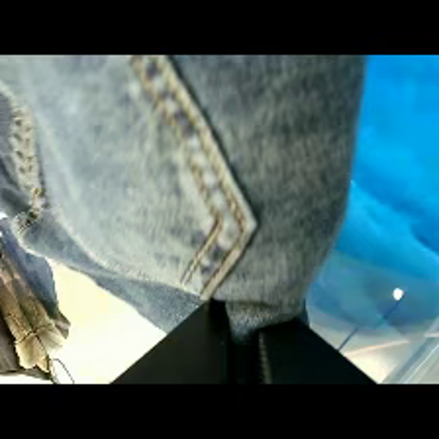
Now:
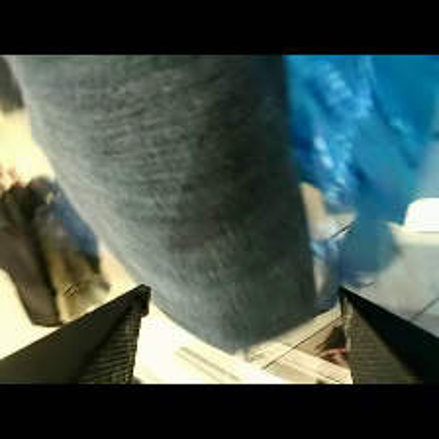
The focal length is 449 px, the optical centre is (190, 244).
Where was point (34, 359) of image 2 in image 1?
on the gripper
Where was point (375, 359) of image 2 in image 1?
on the gripper
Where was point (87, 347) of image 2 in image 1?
on the gripper
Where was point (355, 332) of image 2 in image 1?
on the gripper
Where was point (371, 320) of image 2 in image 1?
on the gripper
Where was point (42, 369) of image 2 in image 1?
on the gripper
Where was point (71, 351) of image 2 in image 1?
on the gripper
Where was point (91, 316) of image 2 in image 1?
on the gripper
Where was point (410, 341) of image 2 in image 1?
on the gripper
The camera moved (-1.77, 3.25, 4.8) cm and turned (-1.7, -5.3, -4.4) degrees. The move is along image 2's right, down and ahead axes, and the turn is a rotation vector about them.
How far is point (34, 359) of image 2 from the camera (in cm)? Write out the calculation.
Match in image 1: it moves with the camera, so can't triangulate
Estimated depth ≈ 10.9 cm
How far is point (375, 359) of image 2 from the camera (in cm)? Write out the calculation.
Match in image 1: it moves with the camera, so can't triangulate
Estimated depth ≈ 13.1 cm
